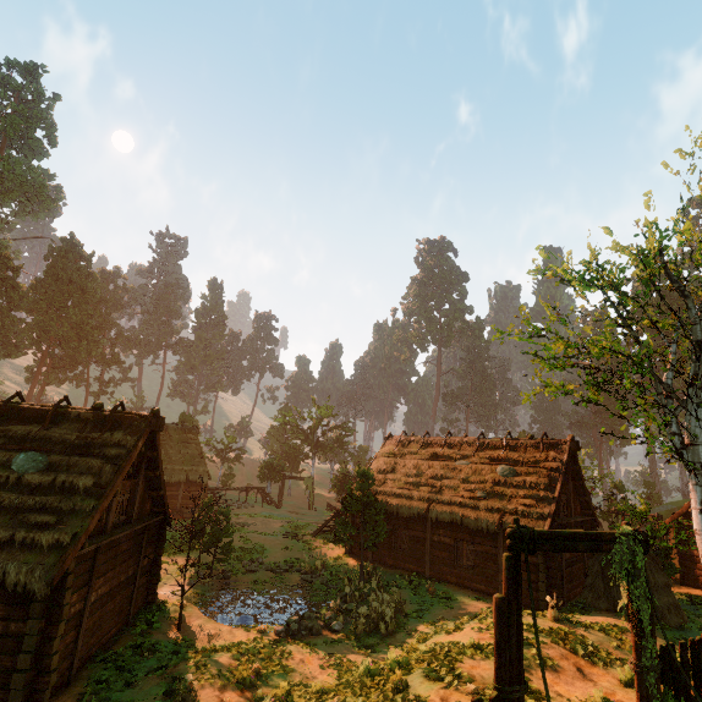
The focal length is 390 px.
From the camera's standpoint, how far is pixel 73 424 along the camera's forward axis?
44.7ft

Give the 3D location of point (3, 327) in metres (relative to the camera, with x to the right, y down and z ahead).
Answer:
(-40.72, -2.69, 44.45)

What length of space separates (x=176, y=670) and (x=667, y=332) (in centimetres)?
7738

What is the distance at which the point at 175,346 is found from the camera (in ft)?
220

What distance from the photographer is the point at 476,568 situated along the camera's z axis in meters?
19.5

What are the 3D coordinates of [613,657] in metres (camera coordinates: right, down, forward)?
(7.43, 8.72, 11.07)

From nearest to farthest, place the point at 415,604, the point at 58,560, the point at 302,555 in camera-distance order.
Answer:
the point at 58,560 < the point at 415,604 < the point at 302,555

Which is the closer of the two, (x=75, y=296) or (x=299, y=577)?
(x=299, y=577)

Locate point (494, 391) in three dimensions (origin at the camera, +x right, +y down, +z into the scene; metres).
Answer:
(28.05, 8.25, 77.55)

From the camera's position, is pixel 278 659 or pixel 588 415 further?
pixel 588 415

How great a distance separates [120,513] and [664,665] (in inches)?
639

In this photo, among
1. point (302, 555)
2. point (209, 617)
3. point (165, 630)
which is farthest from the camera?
point (302, 555)

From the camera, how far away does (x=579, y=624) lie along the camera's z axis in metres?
13.5

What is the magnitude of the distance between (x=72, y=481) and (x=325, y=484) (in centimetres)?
6172

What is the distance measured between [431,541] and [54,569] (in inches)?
695

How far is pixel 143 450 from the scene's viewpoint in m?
13.8

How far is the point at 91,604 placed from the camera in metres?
11.5

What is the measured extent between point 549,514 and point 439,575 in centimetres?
671

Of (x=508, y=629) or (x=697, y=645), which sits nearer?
(x=508, y=629)

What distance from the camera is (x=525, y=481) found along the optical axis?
66.7ft

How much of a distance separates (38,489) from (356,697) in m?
10.8

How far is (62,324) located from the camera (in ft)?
166

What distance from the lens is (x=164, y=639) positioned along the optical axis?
13.7 m
